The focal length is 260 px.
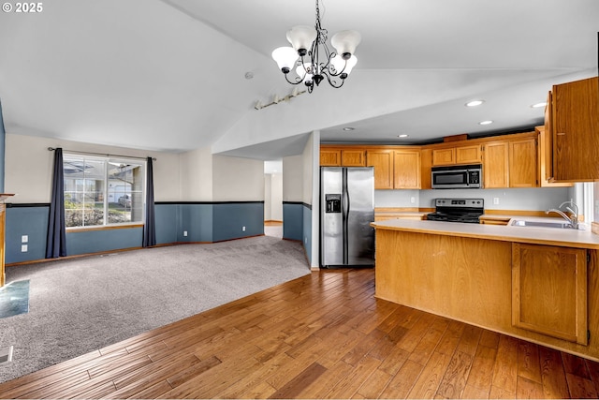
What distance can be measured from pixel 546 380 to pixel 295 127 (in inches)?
160

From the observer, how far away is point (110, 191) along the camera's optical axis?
570 centimetres

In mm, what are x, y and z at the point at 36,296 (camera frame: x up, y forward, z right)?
(-1139, 3104, -3114)

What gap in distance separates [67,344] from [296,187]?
5.57 metres

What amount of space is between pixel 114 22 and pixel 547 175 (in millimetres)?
4530

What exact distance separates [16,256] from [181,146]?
11.3 feet

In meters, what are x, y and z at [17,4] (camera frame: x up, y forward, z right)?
(1.82, 2.44, -2.63)

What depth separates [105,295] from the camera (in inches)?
123

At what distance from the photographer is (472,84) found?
271 centimetres

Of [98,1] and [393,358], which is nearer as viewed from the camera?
[393,358]

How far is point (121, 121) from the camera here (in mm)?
4617

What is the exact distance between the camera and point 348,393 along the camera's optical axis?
1545 millimetres

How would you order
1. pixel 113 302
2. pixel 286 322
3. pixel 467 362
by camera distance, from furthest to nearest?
1. pixel 113 302
2. pixel 286 322
3. pixel 467 362

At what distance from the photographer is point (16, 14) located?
251 cm

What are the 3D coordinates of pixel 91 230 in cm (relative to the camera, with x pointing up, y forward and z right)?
(-62, 529, -419)

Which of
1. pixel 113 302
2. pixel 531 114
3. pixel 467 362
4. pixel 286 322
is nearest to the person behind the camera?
pixel 467 362

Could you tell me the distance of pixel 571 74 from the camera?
2332mm

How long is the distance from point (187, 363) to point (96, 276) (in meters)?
3.00

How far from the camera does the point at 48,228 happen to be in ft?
15.6

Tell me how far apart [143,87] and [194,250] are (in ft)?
10.8

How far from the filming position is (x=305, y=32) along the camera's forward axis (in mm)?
1720

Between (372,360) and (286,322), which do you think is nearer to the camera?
(372,360)

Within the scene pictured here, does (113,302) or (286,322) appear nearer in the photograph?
(286,322)
